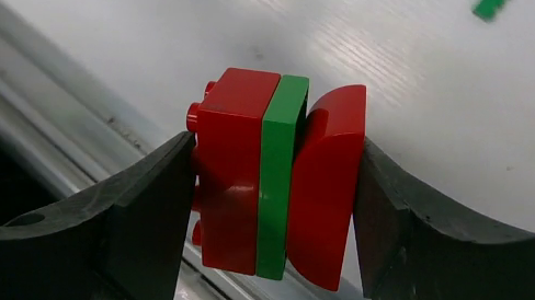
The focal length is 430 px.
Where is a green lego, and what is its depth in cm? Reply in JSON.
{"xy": [284, 118], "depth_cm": 12.0}
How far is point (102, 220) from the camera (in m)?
0.076
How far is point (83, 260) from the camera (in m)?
0.067
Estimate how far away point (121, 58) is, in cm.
31.4
